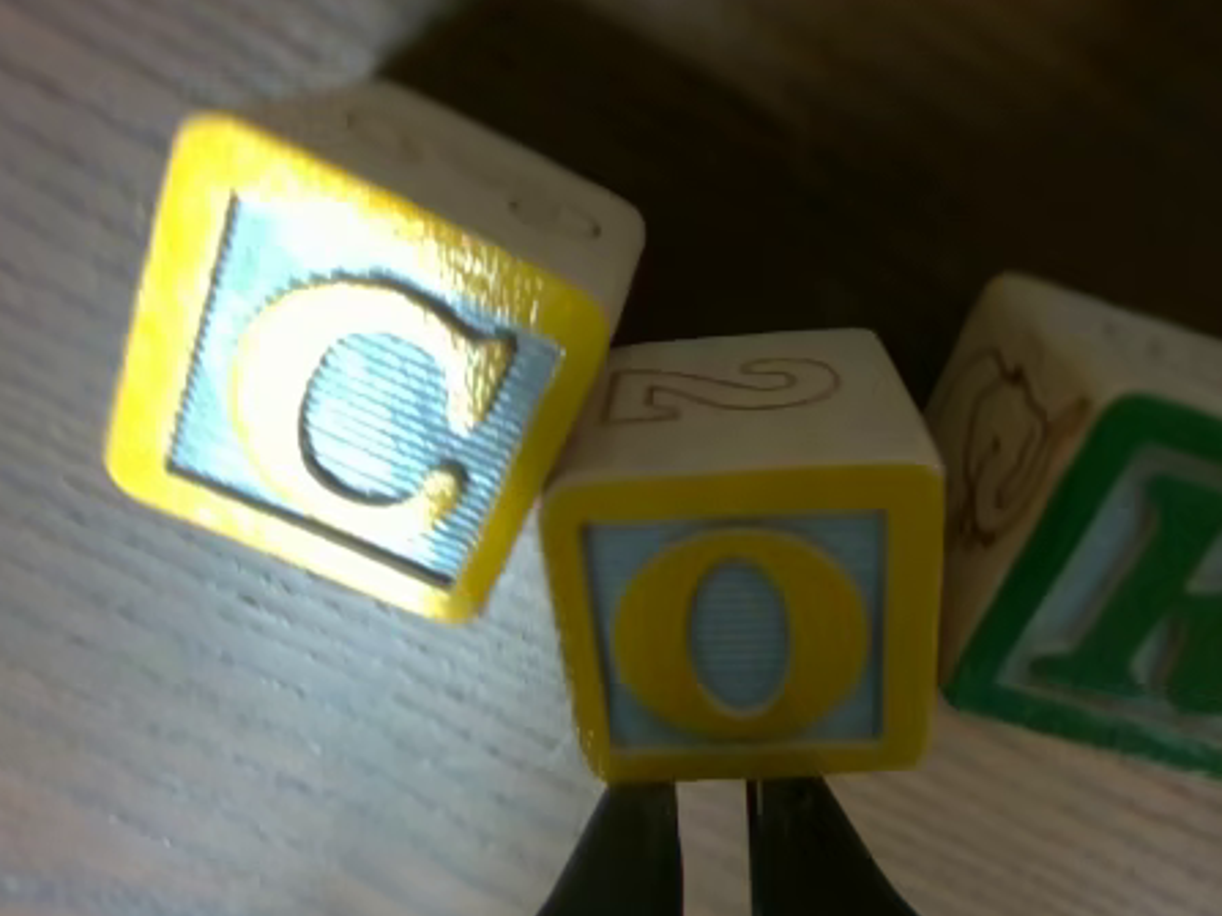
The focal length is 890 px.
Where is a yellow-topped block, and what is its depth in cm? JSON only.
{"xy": [389, 266], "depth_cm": 5.7}
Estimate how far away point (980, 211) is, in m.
0.08
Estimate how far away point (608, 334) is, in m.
0.06
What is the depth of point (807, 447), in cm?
6.5
